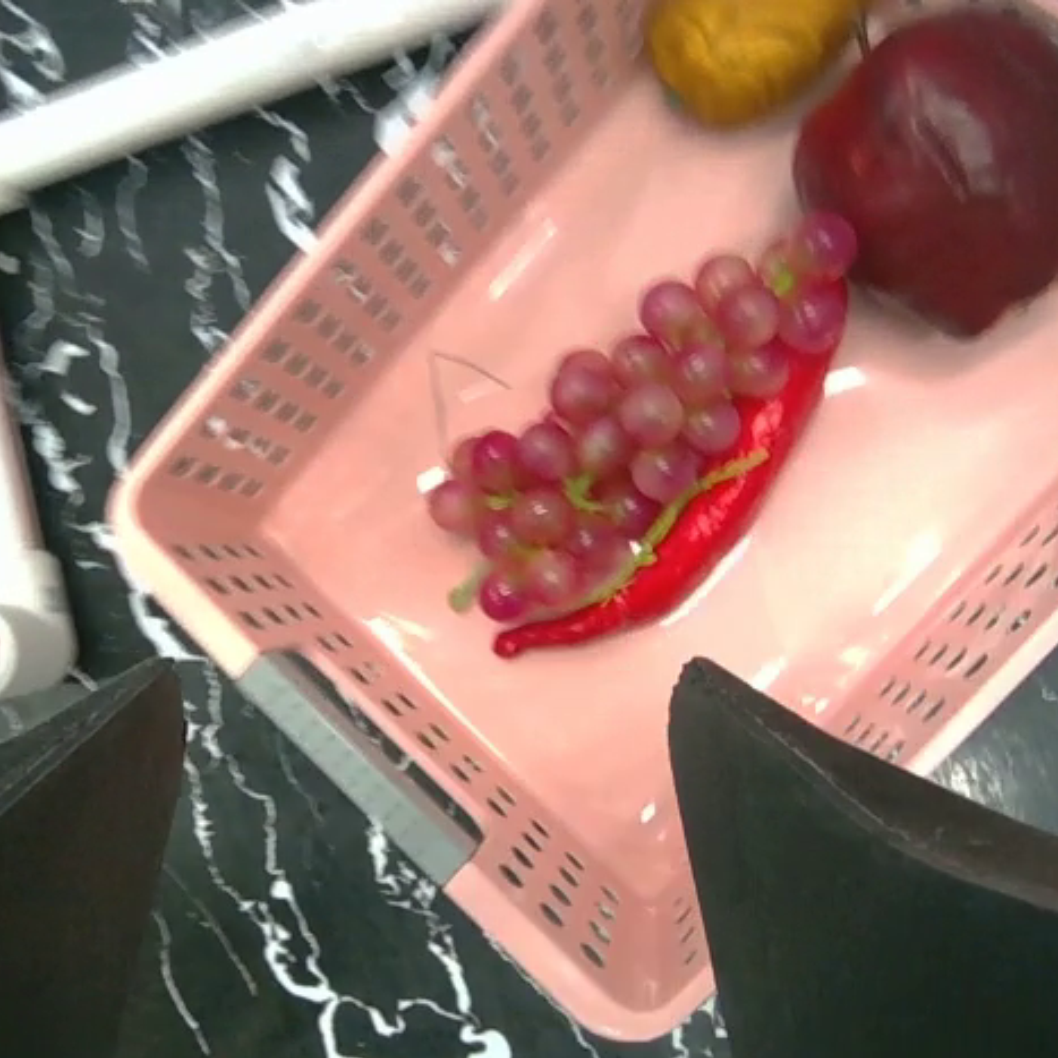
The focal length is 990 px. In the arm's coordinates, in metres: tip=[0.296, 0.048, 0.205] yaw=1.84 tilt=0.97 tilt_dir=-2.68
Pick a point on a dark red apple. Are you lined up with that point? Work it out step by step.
Dark red apple: at (952, 141)
Spot straight below the gripper: (569, 651)
Gap right in the picture ~ 0.108 m
Gap up in the picture ~ 0.132 m
Picture right, in the arm's axes = (cos(yaw), sin(yaw)) = (cos(1.84), sin(1.84)) = (-0.266, 0.964)
Picture up, in the arm's axes = (-sin(yaw), cos(yaw)) = (-0.964, -0.266)
Move = gap right * picture right + gap up * picture up = 0.108 * (-0.266, 0.964) + 0.132 * (-0.964, -0.266) = (-0.156, 0.069) m
Goal = tip + move = (0.296, 0.048) + (-0.156, 0.069) = (0.140, 0.117) m
Distance to move = sqrt((-0.156)**2 + 0.069**2) = 0.171 m
Lined up (within 0.02 m)? 0.171 >= 0.02, so no
